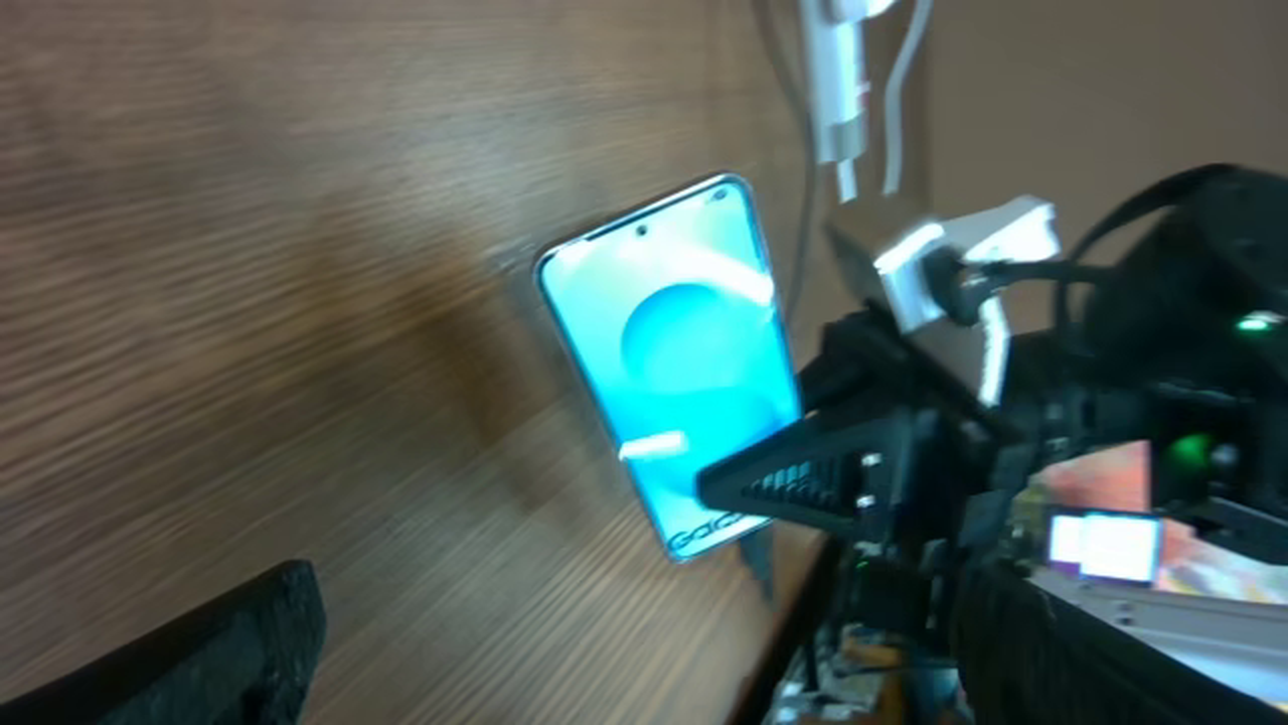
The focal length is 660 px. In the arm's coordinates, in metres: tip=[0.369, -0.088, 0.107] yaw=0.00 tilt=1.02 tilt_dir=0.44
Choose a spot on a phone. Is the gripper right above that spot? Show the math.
Phone: at (655, 284)
Where the gripper would land: (240, 470)
Error right in the picture ≈ 0.098 m
Error up in the picture ≈ 0.050 m
Picture right, in the arm's axes = (cos(yaw), sin(yaw)) = (cos(0.00), sin(0.00)) = (1.000, 0.000)
Picture up, in the arm's axes = (-sin(yaw), cos(yaw)) = (0.000, 1.000)
Move = error right × picture right + error up × picture up = 0.098 × (1.000, 0.000) + 0.050 × (0.000, 1.000) = (0.098, 0.050) m
Target = tip + move = (0.369, -0.088) + (0.098, 0.050) = (0.467, -0.038) m
Length of the move = √(0.098² + 0.050²) = 0.110 m
Lined up (within 0.02 m)? 0.110 ≥ 0.02, so no
